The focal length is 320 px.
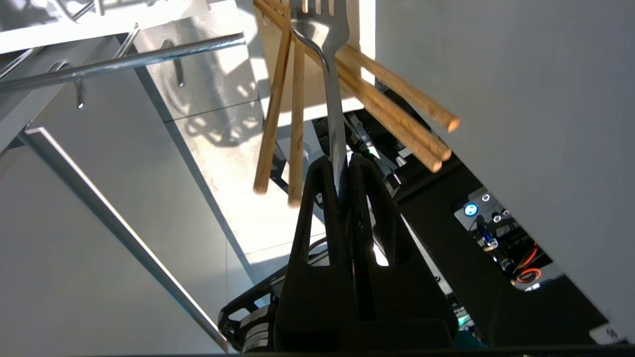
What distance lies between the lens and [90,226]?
0.41 meters

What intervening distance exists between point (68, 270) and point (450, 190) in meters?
0.44

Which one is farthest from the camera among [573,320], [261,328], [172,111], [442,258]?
[172,111]

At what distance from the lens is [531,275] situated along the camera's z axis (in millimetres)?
371

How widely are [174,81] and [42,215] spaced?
525 mm

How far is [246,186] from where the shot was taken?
3.371 ft

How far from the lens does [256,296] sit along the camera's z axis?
48.6 cm

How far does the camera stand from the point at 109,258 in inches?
17.18

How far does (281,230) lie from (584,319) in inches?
41.23

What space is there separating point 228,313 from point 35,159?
322mm

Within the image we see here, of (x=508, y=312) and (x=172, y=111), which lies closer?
(x=508, y=312)

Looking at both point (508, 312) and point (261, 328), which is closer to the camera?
point (508, 312)

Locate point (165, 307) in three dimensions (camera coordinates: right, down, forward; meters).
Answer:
(-0.257, 0.214, 0.550)

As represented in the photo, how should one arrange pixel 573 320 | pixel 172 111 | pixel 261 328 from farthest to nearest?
1. pixel 172 111
2. pixel 261 328
3. pixel 573 320

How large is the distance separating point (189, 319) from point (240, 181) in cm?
47.2

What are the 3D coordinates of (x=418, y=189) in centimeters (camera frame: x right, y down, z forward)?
(12.7, 0.9, 39.9)

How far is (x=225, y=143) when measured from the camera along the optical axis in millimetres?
917

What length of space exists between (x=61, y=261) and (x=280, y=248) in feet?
3.09

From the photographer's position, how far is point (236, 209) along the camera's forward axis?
42.66 inches

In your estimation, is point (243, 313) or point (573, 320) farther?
point (243, 313)

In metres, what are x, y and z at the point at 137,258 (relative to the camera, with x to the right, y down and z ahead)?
(-0.279, 0.119, 0.502)

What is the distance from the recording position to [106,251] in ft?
1.42

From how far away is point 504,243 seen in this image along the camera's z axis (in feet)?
1.30
